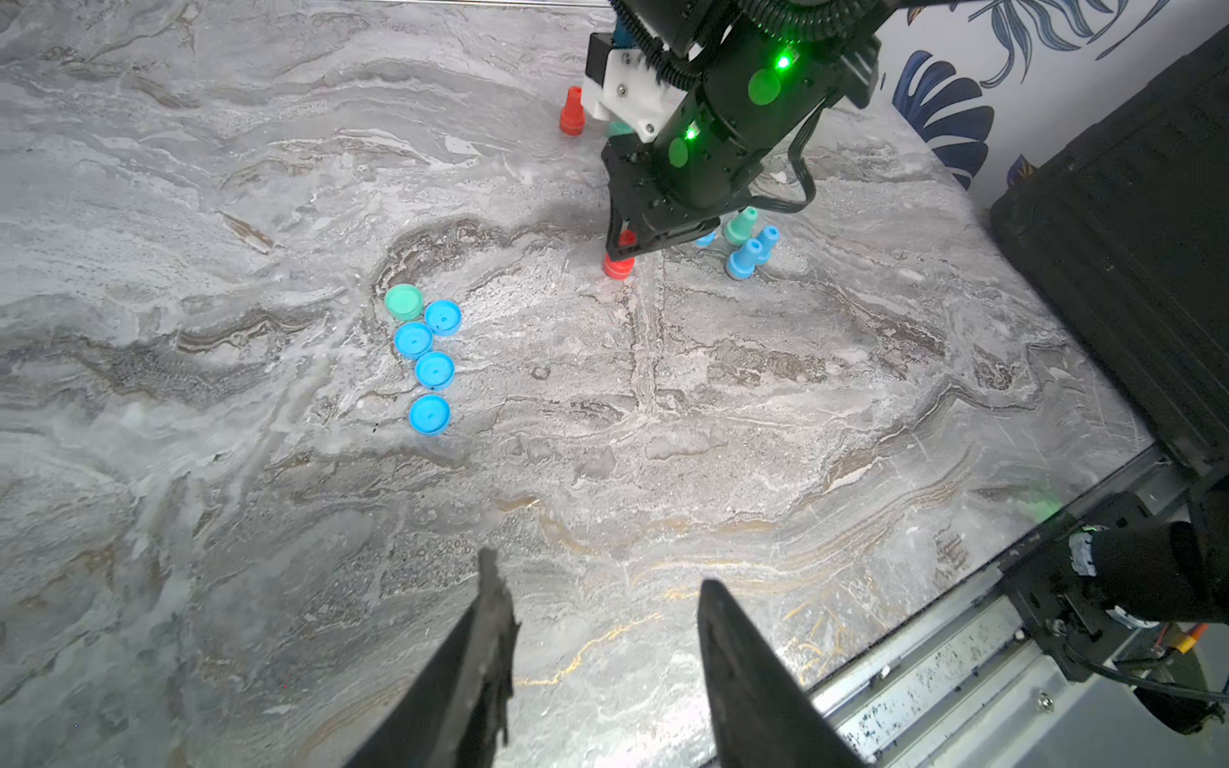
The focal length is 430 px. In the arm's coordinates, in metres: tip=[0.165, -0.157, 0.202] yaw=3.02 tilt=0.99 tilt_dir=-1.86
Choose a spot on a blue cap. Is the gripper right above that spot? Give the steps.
Blue cap: at (429, 411)
Going straight down, the gripper lands at: (527, 610)
Offset right in the picture ≈ -0.076 m
Offset up in the picture ≈ 0.112 m
Picture right, in the arm's axes = (cos(yaw), sin(yaw)) = (cos(3.02), sin(3.02)) = (-0.993, 0.121)
Picture up, in the arm's axes = (-sin(yaw), cos(yaw)) = (-0.121, -0.993)
Move = offset right × picture right + offset up × picture up = -0.076 × (-0.993, 0.121) + 0.112 × (-0.121, -0.993) = (0.062, -0.120) m
Goal = tip + move = (0.165, -0.157) + (0.062, -0.120) = (0.227, -0.277) m
Distance to move = √(0.062² + (-0.120)²) = 0.135 m
Lined up (within 0.02 m)? 0.135 ≥ 0.02, so no
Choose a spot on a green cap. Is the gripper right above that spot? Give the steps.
Green cap: at (403, 299)
Going straight down, the gripper lands at: (527, 610)
Offset right in the picture ≈ -0.108 m
Offset up in the picture ≈ 0.193 m
Picture right, in the arm's axes = (cos(yaw), sin(yaw)) = (cos(3.02), sin(3.02)) = (-0.993, 0.121)
Picture up, in the arm's axes = (-sin(yaw), cos(yaw)) = (-0.121, -0.993)
Move = offset right × picture right + offset up × picture up = -0.108 × (-0.993, 0.121) + 0.193 × (-0.121, -0.993) = (0.084, -0.205) m
Goal = tip + move = (0.165, -0.157) + (0.084, -0.205) = (0.249, -0.362) m
Distance to move = √(0.084² + (-0.205)²) = 0.222 m
Lined up (within 0.02 m)? 0.222 ≥ 0.02, so no
